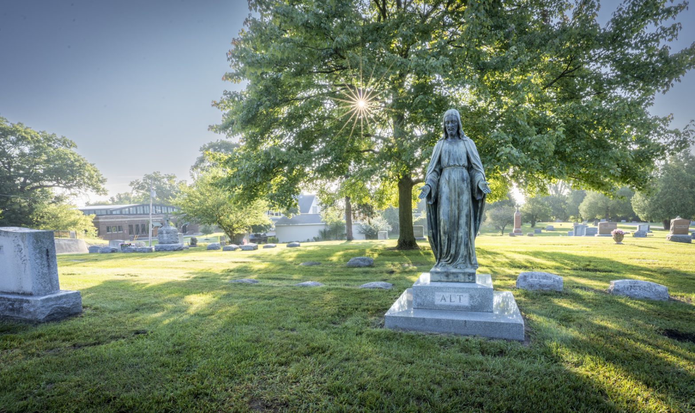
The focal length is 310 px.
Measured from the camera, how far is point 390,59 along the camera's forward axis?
9.47 m

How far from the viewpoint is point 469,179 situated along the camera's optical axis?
4.85 meters

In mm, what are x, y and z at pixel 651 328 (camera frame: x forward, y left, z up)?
(4281, -4179, -1671)

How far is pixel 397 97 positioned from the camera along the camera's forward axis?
34.8 feet

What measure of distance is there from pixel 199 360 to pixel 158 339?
932 millimetres

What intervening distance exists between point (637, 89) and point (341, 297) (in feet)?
40.4

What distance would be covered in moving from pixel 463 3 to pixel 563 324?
10.6m

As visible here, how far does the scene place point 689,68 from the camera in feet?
33.9

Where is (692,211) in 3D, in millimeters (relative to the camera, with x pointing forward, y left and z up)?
(33000, -36479, -540)

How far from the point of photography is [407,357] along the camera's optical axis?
352 cm

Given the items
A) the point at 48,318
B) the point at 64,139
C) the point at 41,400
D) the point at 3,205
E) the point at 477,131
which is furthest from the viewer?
the point at 64,139

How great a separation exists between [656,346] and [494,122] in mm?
7777

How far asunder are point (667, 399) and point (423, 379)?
82.6 inches

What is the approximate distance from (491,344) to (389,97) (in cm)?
965

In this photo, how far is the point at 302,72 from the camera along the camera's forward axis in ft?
34.5

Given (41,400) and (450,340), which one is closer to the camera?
(41,400)

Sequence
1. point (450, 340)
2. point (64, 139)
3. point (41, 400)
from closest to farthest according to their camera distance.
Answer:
point (41, 400) → point (450, 340) → point (64, 139)

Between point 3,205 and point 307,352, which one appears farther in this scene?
point 3,205

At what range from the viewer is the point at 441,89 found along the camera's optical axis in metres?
10.5

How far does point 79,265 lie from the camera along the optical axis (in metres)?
12.1

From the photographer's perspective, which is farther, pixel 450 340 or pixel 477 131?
pixel 477 131

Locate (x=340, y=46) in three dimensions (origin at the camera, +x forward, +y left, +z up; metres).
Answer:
(9.37, 0.22, 4.81)

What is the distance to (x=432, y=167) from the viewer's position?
4.96 meters
